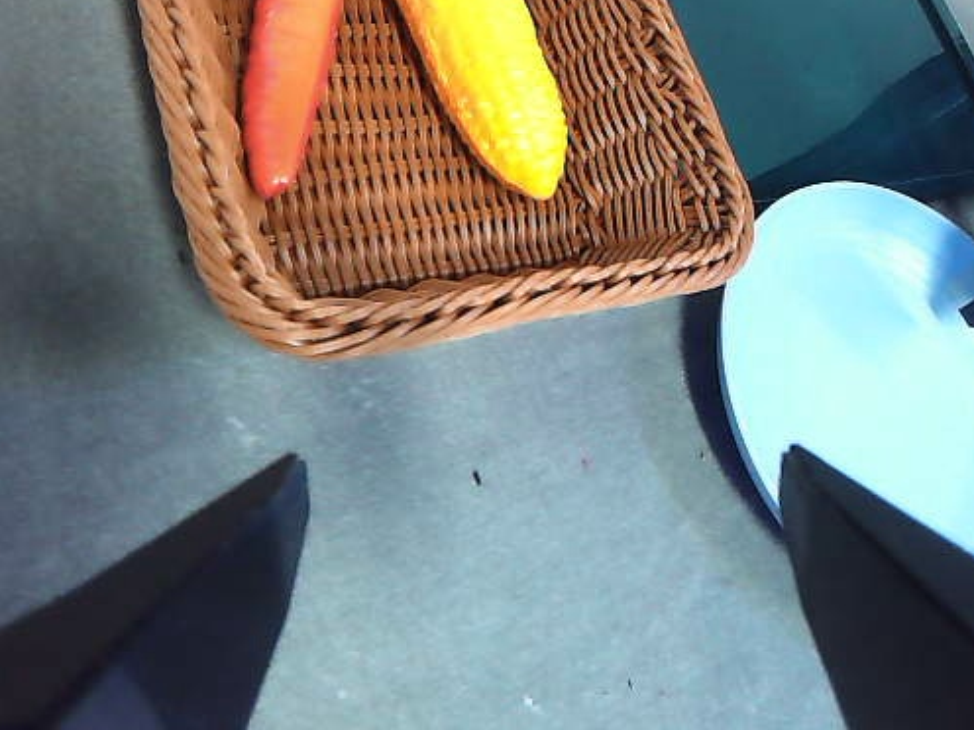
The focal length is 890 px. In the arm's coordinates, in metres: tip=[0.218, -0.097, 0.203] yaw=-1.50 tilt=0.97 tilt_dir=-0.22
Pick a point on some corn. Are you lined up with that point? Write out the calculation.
Corn: at (470, 24)
Going straight down, the gripper lands at: (317, 659)
Gap right in the image ≈ 0.015 m
Gap up in the image ≈ 0.204 m
Image right, in the arm's axes = (cos(yaw), sin(yaw)) = (cos(-1.50), sin(-1.50)) = (0.071, -0.997)
Image up, in the arm's axes = (-sin(yaw), cos(yaw)) = (0.997, 0.071)
Move = gap right * image right + gap up * image up = 0.015 * (0.071, -0.997) + 0.204 * (0.997, 0.071) = (0.204, 0.000) m
Goal = tip + move = (0.218, -0.097) + (0.204, 0.000) = (0.422, -0.097) m
Distance to move = sqrt(0.204^2 + 0.000^2) = 0.204 m
Lined up (within 0.02 m)? 0.204 >= 0.02, so no
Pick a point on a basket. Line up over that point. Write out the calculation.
Basket: at (218, 210)
Going straight down, the gripper lands at: (317, 659)
Gap right in the image ≈ -0.054 m
Gap up in the image ≈ 0.102 m
Image right, in the arm's axes = (cos(yaw), sin(yaw)) = (cos(-1.50), sin(-1.50)) = (0.071, -0.997)
Image up, in the arm's axes = (-sin(yaw), cos(yaw)) = (0.997, 0.071)
Move = gap right * image right + gap up * image up = -0.054 * (0.071, -0.997) + 0.102 * (0.997, 0.071) = (0.098, 0.061) m
Goal = tip + move = (0.218, -0.097) + (0.098, 0.061) = (0.316, -0.036) m
Distance to move = sqrt(0.098^2 + 0.061^2) = 0.115 m
Already lined up (within 0.02 m)? 0.115 >= 0.02, so no
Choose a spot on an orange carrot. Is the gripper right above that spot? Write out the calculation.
Orange carrot: at (299, 4)
Going straight down, the gripper lands at: (317, 659)
Gap right in the image ≈ -0.044 m
Gap up in the image ≈ 0.201 m
Image right, in the arm's axes = (cos(yaw), sin(yaw)) = (cos(-1.50), sin(-1.50)) = (0.071, -0.997)
Image up, in the arm's axes = (-sin(yaw), cos(yaw)) = (0.997, 0.071)
Move = gap right * image right + gap up * image up = -0.044 * (0.071, -0.997) + 0.201 * (0.997, 0.071) = (0.197, 0.058) m
Goal = tip + move = (0.218, -0.097) + (0.197, 0.058) = (0.415, -0.039) m
Distance to move = sqrt(0.197^2 + 0.058^2) = 0.205 m
Lined up (within 0.02 m)? 0.205 >= 0.02, so no
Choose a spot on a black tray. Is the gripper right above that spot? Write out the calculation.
Black tray: at (815, 63)
Going straight down, the gripper lands at: (317, 659)
Gap right in the image ≈ 0.226 m
Gap up in the image ≈ 0.310 m
Image right, in the arm's axes = (cos(yaw), sin(yaw)) = (cos(-1.50), sin(-1.50)) = (0.071, -0.997)
Image up, in the arm's axes = (-sin(yaw), cos(yaw)) = (0.997, 0.071)
Move = gap right * image right + gap up * image up = 0.226 * (0.071, -0.997) + 0.310 * (0.997, 0.071) = (0.325, -0.203) m
Goal = tip + move = (0.218, -0.097) + (0.325, -0.203) = (0.543, -0.300) m
Distance to move = sqrt(0.325^2 + (-0.203)^2) = 0.383 m
Lined up (within 0.02 m)? 0.383 >= 0.02, so no
